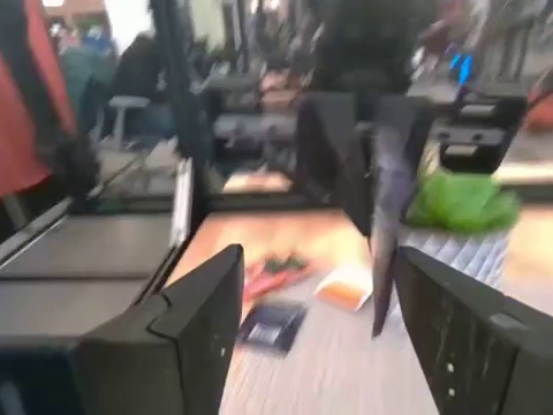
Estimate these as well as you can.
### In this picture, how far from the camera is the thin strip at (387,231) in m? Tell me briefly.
Roughly 0.158 metres from the viewpoint.

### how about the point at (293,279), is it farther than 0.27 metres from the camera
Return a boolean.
True

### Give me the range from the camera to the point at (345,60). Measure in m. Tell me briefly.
It's about 0.221 metres away.

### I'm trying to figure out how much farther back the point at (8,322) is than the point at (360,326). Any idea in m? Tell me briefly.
Roughly 1.230 metres farther from the camera.

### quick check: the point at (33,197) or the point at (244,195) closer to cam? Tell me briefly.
The point at (244,195) is closer to the camera.

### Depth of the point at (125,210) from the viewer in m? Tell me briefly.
Estimated at 0.734 metres.

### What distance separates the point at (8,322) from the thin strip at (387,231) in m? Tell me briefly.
Around 1.985 metres.

